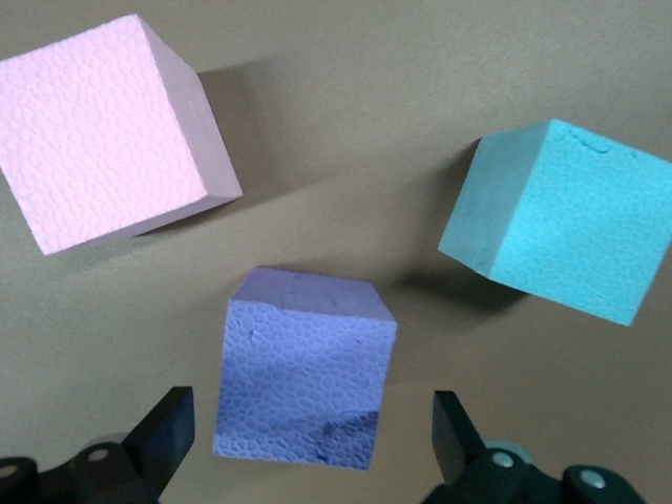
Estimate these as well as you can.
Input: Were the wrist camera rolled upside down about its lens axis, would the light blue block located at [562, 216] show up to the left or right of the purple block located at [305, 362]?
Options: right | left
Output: left
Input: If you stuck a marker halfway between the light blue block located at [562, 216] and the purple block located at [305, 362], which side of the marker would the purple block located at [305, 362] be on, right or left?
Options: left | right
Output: left
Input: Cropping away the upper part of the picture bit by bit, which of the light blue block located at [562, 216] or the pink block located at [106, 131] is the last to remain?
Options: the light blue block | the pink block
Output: the light blue block
